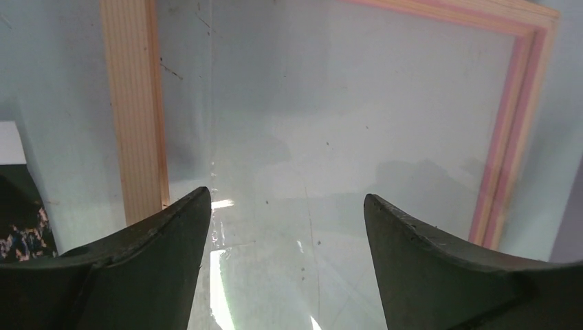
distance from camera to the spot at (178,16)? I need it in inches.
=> approximately 5.3 inches
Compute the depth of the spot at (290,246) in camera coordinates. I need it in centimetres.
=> approximately 20.2 centimetres
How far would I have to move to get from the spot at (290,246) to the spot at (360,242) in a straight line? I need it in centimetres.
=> approximately 6.5 centimetres
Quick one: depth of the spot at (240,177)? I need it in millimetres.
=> approximately 171 millimetres
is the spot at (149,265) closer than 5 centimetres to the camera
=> no
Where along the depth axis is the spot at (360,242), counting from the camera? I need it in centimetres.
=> approximately 23.6 centimetres
